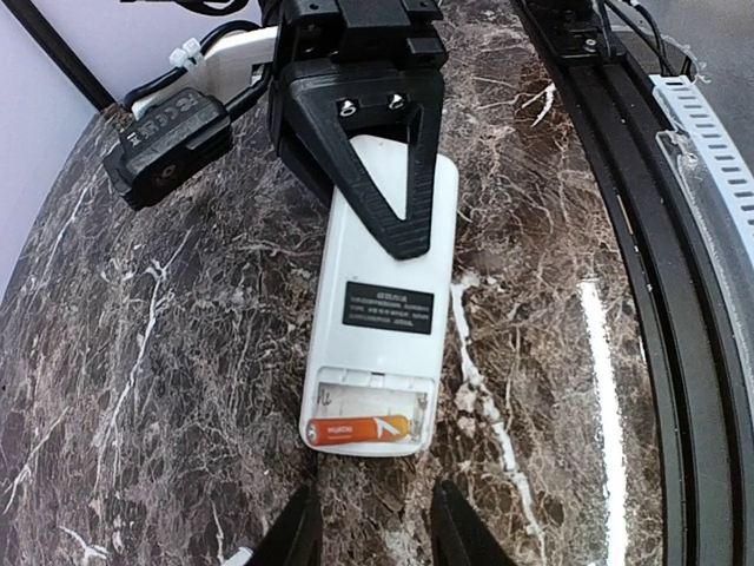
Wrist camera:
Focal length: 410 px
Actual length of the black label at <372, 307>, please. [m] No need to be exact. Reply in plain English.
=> I'd say 0.03 meters.
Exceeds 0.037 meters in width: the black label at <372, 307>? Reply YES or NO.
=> NO.
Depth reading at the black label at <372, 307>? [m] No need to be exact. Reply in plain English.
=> Somewhere near 0.15 meters.
